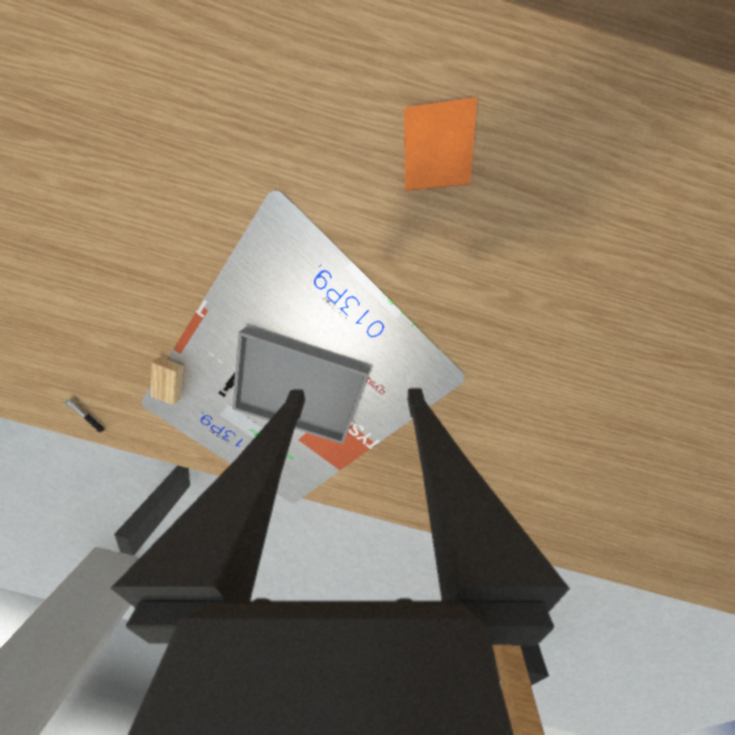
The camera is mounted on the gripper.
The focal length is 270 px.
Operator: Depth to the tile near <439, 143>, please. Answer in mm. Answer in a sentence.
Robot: It's roughly 227 millimeters from the lens.
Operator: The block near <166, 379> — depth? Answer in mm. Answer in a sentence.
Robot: The block near <166, 379> sits about 359 millimeters away.
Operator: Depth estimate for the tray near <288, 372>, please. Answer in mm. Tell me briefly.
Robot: Depth: 350 millimeters.
